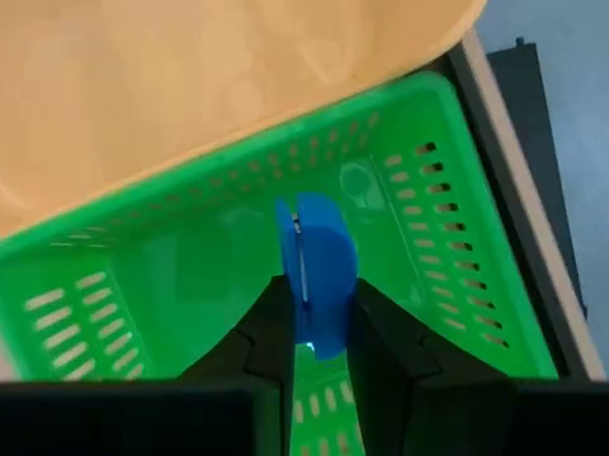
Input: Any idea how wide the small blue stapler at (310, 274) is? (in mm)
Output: 15 mm
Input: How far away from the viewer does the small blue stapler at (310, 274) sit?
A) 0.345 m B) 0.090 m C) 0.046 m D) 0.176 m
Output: B
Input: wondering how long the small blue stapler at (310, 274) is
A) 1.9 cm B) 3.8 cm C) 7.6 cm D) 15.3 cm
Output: B
